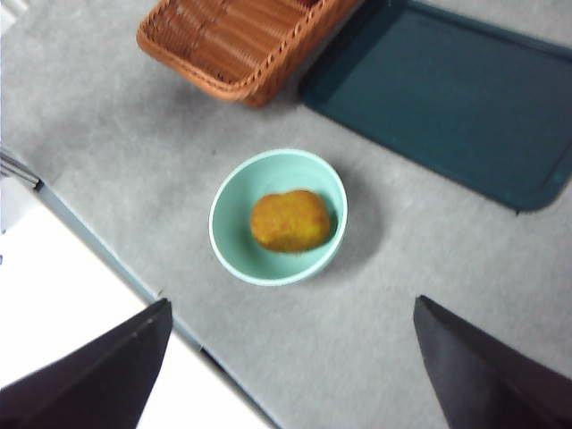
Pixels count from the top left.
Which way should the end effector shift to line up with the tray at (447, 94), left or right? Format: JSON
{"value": "right"}
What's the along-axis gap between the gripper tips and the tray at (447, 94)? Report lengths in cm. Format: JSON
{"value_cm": 29.8}
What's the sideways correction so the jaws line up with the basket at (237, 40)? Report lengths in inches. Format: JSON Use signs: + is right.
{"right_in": -2.6}
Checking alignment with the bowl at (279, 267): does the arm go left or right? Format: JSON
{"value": "left"}
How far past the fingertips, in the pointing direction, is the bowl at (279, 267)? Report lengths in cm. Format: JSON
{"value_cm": 21.6}
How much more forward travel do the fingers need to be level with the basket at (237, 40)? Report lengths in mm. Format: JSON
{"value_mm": 425}
